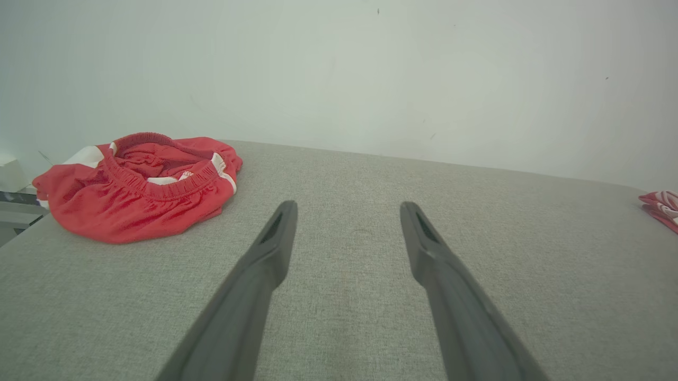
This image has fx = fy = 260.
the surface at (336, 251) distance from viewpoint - 24.7 cm
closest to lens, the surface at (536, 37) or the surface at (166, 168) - the surface at (166, 168)
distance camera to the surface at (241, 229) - 25.9 cm
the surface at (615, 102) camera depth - 58.8 cm
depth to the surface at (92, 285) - 19.9 cm
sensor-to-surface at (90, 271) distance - 20.9 cm
